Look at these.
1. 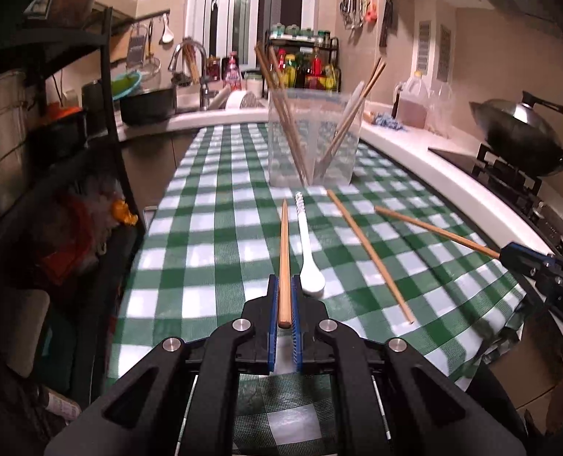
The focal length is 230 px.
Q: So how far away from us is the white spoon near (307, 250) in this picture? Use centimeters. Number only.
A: 23.4
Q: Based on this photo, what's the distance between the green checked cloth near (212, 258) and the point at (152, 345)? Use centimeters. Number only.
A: 11.1
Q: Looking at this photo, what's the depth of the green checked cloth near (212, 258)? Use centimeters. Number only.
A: 22.7
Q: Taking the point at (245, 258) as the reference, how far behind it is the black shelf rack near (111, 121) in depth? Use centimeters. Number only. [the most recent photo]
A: 31.5
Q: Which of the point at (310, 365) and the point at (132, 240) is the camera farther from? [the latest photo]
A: point at (132, 240)
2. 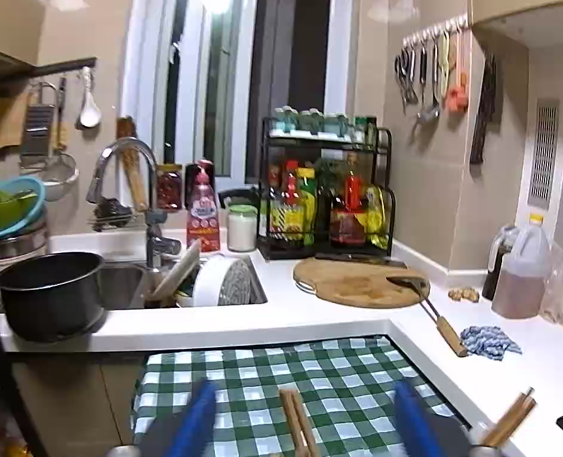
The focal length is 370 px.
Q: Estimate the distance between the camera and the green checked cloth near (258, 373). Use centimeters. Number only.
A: 59.6
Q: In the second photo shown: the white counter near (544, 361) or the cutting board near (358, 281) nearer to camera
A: white counter
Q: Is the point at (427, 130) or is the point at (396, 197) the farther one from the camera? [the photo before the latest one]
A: point at (427, 130)
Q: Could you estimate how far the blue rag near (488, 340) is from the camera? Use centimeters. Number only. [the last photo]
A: 56.4
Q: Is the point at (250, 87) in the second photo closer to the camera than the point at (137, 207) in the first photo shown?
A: no
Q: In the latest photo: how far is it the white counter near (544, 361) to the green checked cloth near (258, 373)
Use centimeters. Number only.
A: 54.1
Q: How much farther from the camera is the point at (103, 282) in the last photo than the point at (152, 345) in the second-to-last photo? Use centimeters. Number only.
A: 75.3
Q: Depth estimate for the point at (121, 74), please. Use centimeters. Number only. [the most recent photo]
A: 105.6
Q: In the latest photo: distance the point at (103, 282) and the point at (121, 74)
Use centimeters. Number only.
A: 67.2
